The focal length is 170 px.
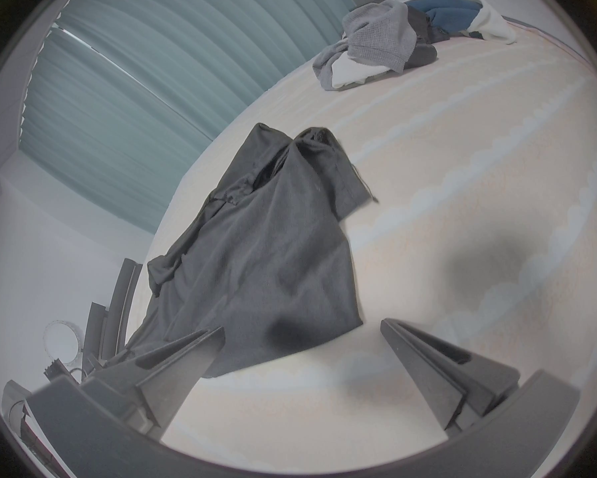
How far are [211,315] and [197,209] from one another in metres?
0.312

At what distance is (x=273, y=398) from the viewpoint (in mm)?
94

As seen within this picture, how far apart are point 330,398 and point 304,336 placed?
42 millimetres

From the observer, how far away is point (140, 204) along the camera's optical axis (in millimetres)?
1580

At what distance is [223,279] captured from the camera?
0.572 feet

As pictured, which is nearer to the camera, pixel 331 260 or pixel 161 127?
pixel 331 260

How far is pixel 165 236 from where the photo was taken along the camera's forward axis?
557 mm

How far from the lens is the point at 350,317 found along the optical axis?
0.093m

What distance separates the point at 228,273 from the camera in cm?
17.2

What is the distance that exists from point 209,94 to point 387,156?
5.053ft

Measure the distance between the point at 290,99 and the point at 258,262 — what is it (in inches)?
17.84

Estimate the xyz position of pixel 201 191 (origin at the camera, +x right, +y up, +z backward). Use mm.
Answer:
(-277, 137, -446)

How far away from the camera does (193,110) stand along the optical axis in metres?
1.047

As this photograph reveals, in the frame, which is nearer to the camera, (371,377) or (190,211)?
(371,377)

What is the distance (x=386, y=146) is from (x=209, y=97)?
1.532 m

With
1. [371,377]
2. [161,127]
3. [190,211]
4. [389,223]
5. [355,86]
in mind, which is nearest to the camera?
[371,377]

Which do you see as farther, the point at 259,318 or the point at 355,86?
the point at 355,86

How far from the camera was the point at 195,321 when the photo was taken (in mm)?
176

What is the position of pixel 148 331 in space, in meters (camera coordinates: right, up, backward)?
(-0.342, -0.210, -0.283)

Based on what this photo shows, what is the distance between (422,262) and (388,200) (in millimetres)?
50

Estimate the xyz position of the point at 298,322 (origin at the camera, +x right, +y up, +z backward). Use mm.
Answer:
(0, -57, -111)

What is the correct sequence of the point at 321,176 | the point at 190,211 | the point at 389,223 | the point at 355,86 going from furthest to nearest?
the point at 190,211 → the point at 355,86 → the point at 321,176 → the point at 389,223

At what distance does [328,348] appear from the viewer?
0.305 ft
